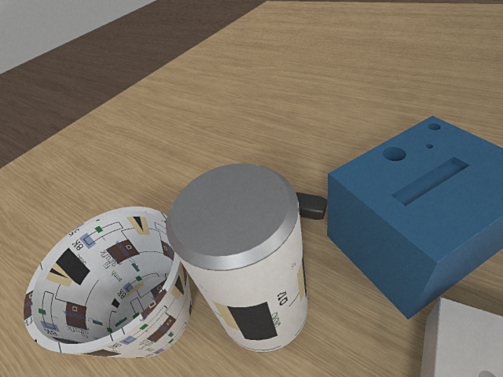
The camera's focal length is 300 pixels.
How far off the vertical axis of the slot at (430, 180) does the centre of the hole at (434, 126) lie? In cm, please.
5.8 centimeters
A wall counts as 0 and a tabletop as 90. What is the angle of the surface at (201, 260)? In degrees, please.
45 degrees
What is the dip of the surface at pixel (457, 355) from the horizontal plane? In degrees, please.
0 degrees
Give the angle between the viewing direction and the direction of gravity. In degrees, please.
45 degrees
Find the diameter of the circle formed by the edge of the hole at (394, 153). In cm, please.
1.5 centimeters
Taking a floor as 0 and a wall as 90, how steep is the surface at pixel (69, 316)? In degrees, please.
77 degrees
